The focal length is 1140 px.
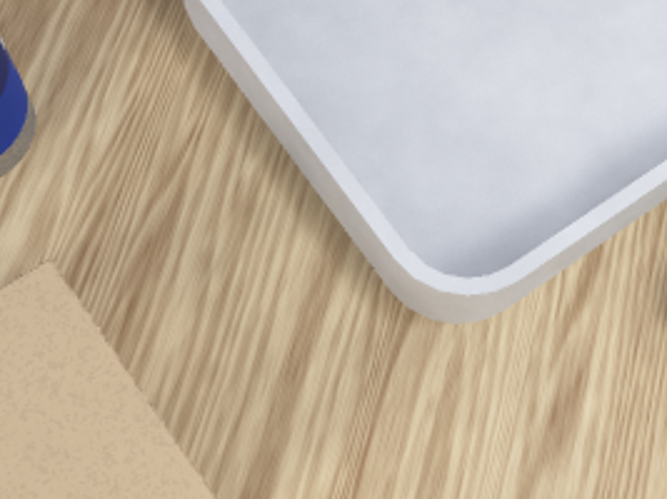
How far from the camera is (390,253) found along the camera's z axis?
1.445ft

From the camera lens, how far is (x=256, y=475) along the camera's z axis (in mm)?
447

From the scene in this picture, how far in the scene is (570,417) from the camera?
454 millimetres

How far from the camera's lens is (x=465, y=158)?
0.493 meters

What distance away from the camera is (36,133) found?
0.499 m

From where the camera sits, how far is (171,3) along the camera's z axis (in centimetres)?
52.3

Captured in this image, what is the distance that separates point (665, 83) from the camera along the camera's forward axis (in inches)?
19.96

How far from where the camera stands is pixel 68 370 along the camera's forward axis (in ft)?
1.307
